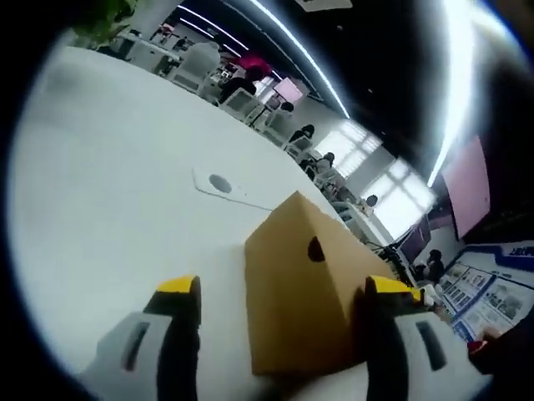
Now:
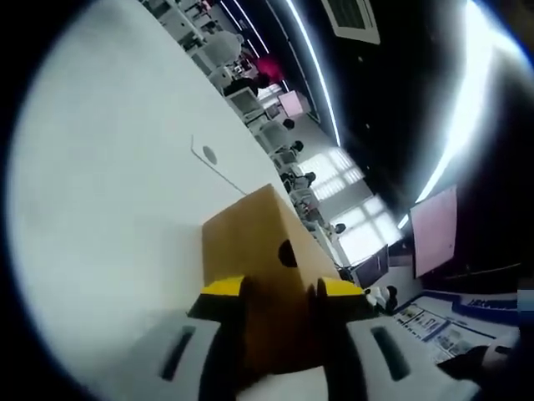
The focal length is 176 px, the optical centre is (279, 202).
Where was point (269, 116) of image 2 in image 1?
[271, 109]
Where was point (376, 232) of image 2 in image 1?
[408, 195]
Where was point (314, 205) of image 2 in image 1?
[341, 183]
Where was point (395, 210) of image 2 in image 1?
[421, 168]
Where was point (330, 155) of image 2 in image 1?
[343, 129]
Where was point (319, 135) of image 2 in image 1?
[326, 113]
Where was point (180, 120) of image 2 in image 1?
[173, 157]
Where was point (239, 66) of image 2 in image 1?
[224, 71]
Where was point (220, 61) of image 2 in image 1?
[204, 72]
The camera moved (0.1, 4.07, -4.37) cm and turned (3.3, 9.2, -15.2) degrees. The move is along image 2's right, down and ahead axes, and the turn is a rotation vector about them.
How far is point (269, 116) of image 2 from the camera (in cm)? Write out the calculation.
In image 1: (271, 109)
Lens distortion: too large to triangulate
Depth ≈ 309.3 cm
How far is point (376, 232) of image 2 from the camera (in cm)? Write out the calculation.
In image 1: (408, 195)
Lens distortion: too large to triangulate
Depth ≈ 426.8 cm
